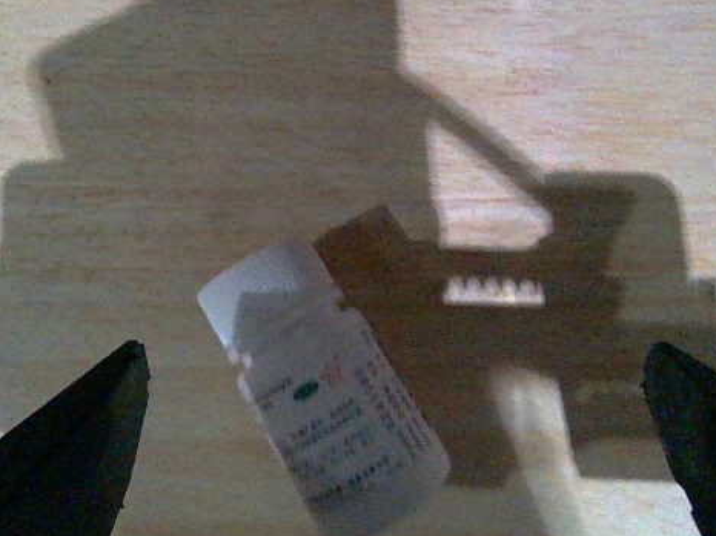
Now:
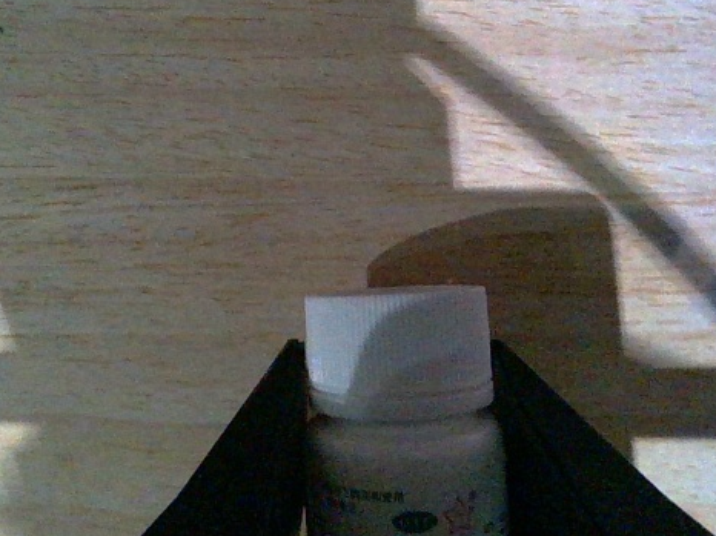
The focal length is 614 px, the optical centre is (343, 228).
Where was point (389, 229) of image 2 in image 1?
[324, 224]
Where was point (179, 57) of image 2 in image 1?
[175, 100]
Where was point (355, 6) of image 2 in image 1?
[303, 63]
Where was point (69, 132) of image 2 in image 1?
[95, 154]
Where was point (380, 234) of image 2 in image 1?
[317, 227]
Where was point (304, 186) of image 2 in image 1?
[263, 193]
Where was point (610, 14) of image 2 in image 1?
[488, 67]
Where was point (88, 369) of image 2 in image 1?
[101, 327]
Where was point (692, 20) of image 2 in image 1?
[548, 71]
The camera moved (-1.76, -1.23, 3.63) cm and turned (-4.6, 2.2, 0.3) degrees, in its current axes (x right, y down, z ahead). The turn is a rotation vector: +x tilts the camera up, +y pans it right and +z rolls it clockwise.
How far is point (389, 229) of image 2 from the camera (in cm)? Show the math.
Same point in image 1: (324, 224)
Lens distortion: small
Without the rotation = (324, 224) rotated by (4.6, -2.2, -0.3) degrees = (300, 175)
Parallax in x = 300 - 389 = -89 px
Pixels from centre = 300 - 343 = -43 px
Depth = (focal length * move right - pixels from centre * move ahead) / parallax = (614 * (-1.76) - (-43) * 3.63) / (-89) = (-1080.64 - (-156.09)) / (-89) = -924.55 / (-89) = 10.4 cm
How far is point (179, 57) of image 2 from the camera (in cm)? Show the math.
Same point in image 1: (175, 100)
Lens distortion: small
Without the rotation = (175, 100) rotated by (4.6, -2.2, -0.3) degrees = (145, 47)
Parallax in x = 145 - 179 = -34 px
Pixels from centre = 145 - 343 = -198 px
Depth = (focal length * move right - pixels from centre * move ahead) / parallax = (614 * (-1.76) - (-198) * 3.63) / (-34) = (-1080.64 - (-718.74)) / (-34) = -361.9 / (-34) = 10.6 cm
